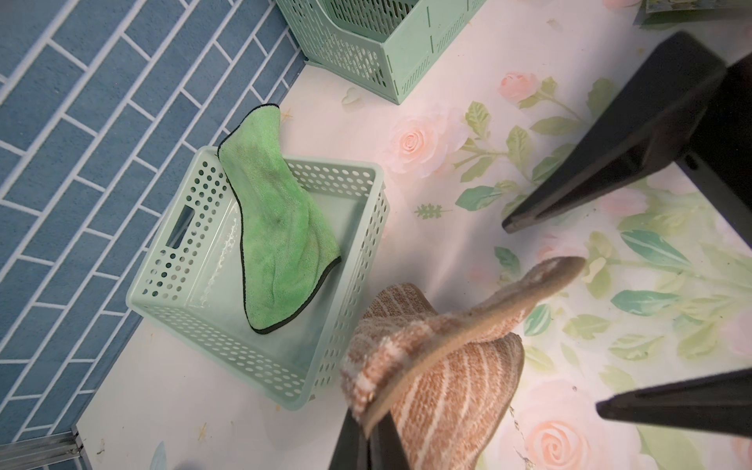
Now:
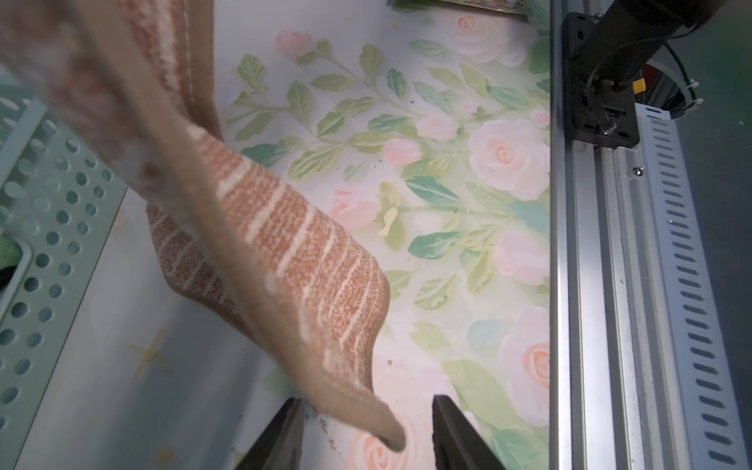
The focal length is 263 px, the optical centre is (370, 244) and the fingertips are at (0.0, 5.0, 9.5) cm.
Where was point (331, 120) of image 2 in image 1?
[547, 165]
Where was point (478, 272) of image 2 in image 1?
[695, 341]
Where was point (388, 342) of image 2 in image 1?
[576, 372]
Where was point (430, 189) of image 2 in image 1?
[650, 246]
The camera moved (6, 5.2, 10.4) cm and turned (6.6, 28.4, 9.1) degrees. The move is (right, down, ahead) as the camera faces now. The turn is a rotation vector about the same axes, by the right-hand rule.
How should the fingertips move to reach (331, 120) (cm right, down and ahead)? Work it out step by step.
Match in image 1: (547, 165)
Lens distortion: small
With the camera's turn undone = (547, 165) rotated by (-6.6, -28.4, -9.1) degrees = (384, 194)
Parallax in y = 194 - 120 = 74 px
Pixels from centre = 194 - 244 = -50 px
Depth = (focal length * move down - pixels from centre * move ahead) / parallax = (263 * 5.2 - (-50) * 10.4) / 74 = (1367.6 - (-520)) / 74 = 1887.6 / 74 = 25.5 cm
Right of the camera ~ -3.8 cm
Down from the camera ~ -11.3 cm
From the fingertips = (right, down, depth) - fingertips = (-3.8, -11.3, 25.5) - (0.0, 5.0, 9.5) = (-3.8, -16.3, 16.0) cm
Between the fingers? no
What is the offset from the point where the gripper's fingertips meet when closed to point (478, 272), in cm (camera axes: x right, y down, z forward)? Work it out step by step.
Match in image 1: (695, 341)
Lens distortion: small, but non-square pixels can throw off triangulation
Depth by eye ~ 21.7 cm
Right of the camera = (x - centre x) * depth / focal length = (478 - 370) * 21.7 / 263 = 8.9 cm
Down from the camera = (y - centre y) * depth / focal length = (272 - 244) * 21.7 / 263 = 2.3 cm
From the fingertips = (right, down, depth) - fingertips = (8.9, 2.3, 21.7) - (0.0, 5.0, 9.5) = (8.9, -2.7, 12.2) cm
Between the fingers? no
